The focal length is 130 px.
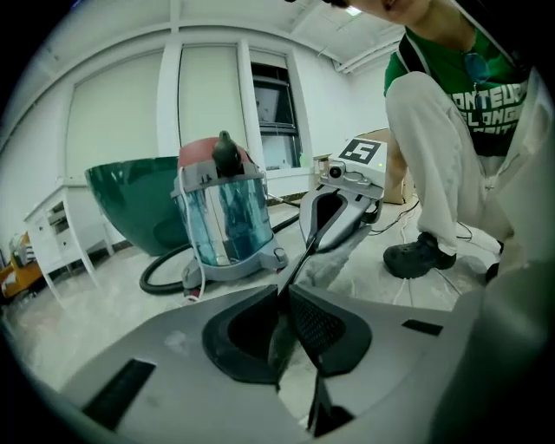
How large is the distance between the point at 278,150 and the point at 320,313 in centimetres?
211.8

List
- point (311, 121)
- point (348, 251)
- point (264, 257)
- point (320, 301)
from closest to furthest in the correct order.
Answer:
1. point (320, 301)
2. point (348, 251)
3. point (264, 257)
4. point (311, 121)

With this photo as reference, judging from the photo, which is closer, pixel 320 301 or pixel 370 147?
pixel 320 301

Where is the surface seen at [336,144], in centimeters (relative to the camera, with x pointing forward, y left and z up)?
(188.7, -90.9, 127.3)

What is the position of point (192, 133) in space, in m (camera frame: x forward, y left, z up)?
(1.166, 1.001, 1.000)

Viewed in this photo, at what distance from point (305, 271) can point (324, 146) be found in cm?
215.2

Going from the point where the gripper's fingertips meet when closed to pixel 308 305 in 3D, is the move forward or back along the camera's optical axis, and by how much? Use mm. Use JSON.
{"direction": "back", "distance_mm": 32}

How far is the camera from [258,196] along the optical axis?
1.310ft

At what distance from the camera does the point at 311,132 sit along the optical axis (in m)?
1.647

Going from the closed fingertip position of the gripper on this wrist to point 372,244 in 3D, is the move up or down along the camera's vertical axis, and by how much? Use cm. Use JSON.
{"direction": "down", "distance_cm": 4.3}

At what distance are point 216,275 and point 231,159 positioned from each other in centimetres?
31.9

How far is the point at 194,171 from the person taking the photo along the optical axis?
0.278 metres

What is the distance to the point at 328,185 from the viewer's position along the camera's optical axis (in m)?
0.195

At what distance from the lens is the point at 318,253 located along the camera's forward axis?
5.39 inches

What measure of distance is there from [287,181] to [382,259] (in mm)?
1463

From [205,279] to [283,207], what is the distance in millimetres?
1152

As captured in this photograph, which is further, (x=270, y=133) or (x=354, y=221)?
(x=270, y=133)

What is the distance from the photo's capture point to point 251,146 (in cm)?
143.0

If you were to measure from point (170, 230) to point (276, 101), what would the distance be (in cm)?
218.4

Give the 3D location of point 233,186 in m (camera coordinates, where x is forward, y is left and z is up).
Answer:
(0.324, 0.122, 0.090)

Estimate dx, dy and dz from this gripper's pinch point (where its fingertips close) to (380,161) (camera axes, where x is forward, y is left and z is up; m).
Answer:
(0.032, -0.125, 0.134)

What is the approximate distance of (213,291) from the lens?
36.7cm

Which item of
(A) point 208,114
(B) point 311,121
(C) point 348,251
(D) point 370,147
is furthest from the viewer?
(B) point 311,121

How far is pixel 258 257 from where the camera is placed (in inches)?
15.02

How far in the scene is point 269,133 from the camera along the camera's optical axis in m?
1.688

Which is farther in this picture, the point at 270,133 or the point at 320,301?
the point at 270,133

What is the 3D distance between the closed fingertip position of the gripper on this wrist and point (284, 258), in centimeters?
28.1
